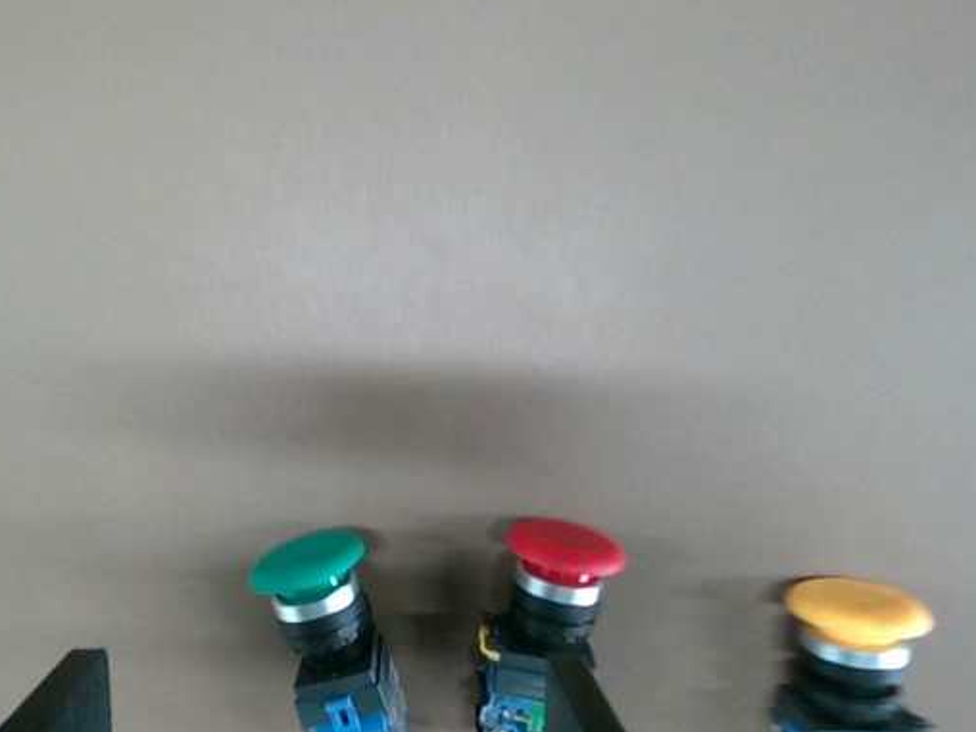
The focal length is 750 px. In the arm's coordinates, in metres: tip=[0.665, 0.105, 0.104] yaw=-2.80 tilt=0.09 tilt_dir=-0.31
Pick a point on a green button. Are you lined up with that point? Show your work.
Green button: at (298, 571)
Spot straight below the gripper: (371, 550)
Error right in the picture ≈ -0.021 m
Error up in the picture ≈ 0.002 m
Picture right, in the arm's axes = (cos(yaw), sin(yaw)) = (cos(-2.80), sin(-2.80)) = (-0.942, -0.335)
Picture up, in the arm's axes = (-sin(yaw), cos(yaw)) = (0.335, -0.942)
Move = error right × picture right + error up × picture up = -0.021 × (-0.942, -0.335) + 0.002 × (0.335, -0.942) = (0.020, 0.005) m
Target = tip + move = (0.665, 0.105) + (0.020, 0.005) = (0.685, 0.110) m
Distance to move = √(0.020² + 0.005²) = 0.021 m
Lined up (within 0.02 m)? 0.021 ≥ 0.02, so no
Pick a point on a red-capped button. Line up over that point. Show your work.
Red-capped button: at (573, 554)
Spot straight below the gripper: (371, 550)
Error right in the picture ≈ 0.067 m
Error up in the picture ≈ 0.007 m
Picture right, in the arm's axes = (cos(yaw), sin(yaw)) = (cos(-2.80), sin(-2.80)) = (-0.942, -0.335)
Picture up, in the arm's axes = (-sin(yaw), cos(yaw)) = (0.335, -0.942)
Move = error right × picture right + error up × picture up = 0.067 × (-0.942, -0.335) + 0.007 × (0.335, -0.942) = (-0.061, -0.029) m
Target = tip + move = (0.665, 0.105) + (-0.061, -0.029) = (0.604, 0.076) m
Distance to move = √((-0.061)² + (-0.029)²) = 0.068 m
Already lined up (within 0.02 m)? 0.068 ≥ 0.02, so no
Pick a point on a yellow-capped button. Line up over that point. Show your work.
Yellow-capped button: at (859, 615)
Spot straight below the gripper: (371, 550)
Error right in the picture ≈ 0.158 m
Error up in the picture ≈ -0.014 m
Picture right, in the arm's axes = (cos(yaw), sin(yaw)) = (cos(-2.80), sin(-2.80)) = (-0.942, -0.335)
Picture up, in the arm's axes = (-sin(yaw), cos(yaw)) = (0.335, -0.942)
Move = error right × picture right + error up × picture up = 0.158 × (-0.942, -0.335) + (-0.014) × (0.335, -0.942) = (-0.154, -0.040) m
Target = tip + move = (0.665, 0.105) + (-0.154, -0.040) = (0.511, 0.065) m
Distance to move = √((-0.154)² + (-0.040)²) = 0.159 m
Already lined up (within 0.02 m)? 0.159 ≥ 0.02, so no
